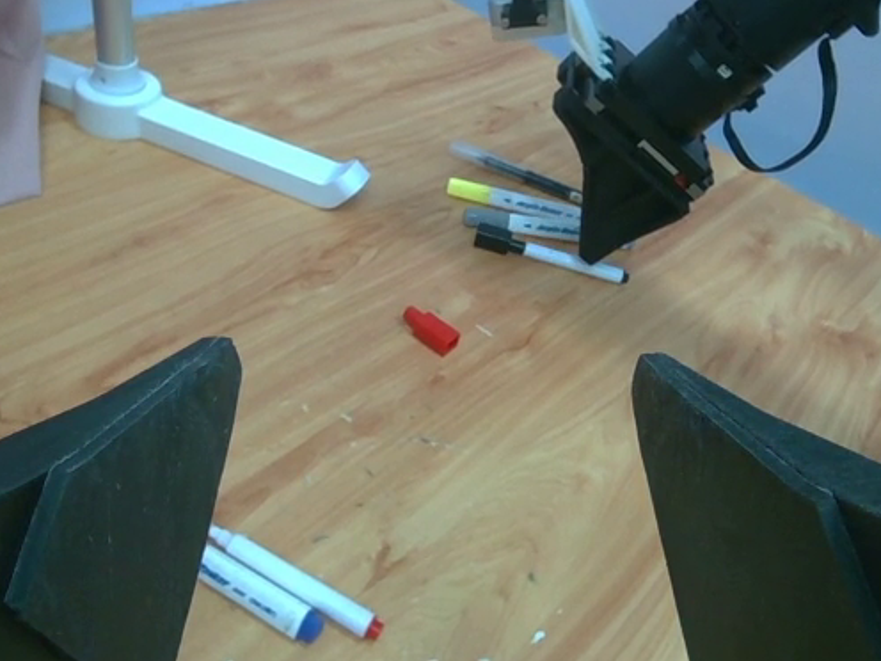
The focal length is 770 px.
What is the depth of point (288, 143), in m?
0.559
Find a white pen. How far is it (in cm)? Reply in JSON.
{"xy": [349, 613], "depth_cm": 29.9}
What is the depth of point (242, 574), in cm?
30.1
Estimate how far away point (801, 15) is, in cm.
35.7
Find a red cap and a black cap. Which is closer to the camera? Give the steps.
Red cap: at (437, 334), depth ≈ 42.4 cm
Black cap: at (494, 240), depth ≈ 50.3 cm
Comparison: 42.4 < 50.3
Answer: red cap
